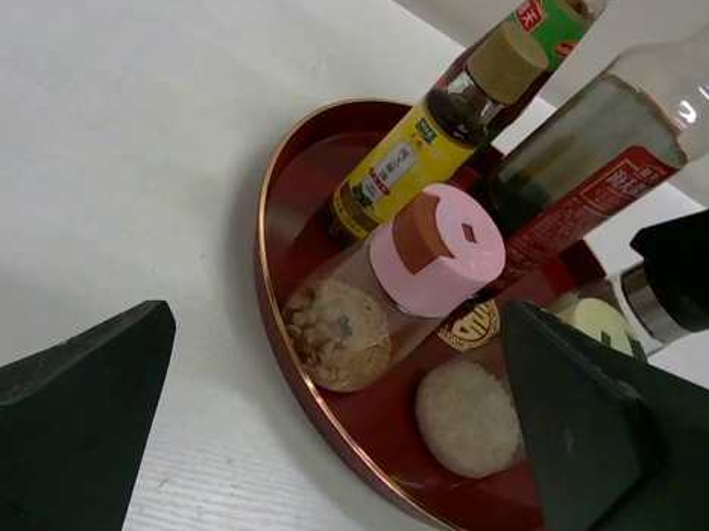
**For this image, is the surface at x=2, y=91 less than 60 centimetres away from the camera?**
yes

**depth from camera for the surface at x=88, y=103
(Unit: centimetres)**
roughly 30.9 centimetres

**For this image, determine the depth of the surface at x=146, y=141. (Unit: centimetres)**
roughly 31.7 centimetres

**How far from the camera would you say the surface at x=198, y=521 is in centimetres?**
roughly 23.6 centimetres

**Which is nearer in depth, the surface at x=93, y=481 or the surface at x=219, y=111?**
the surface at x=93, y=481

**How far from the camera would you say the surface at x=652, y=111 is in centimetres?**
roughly 26.9 centimetres

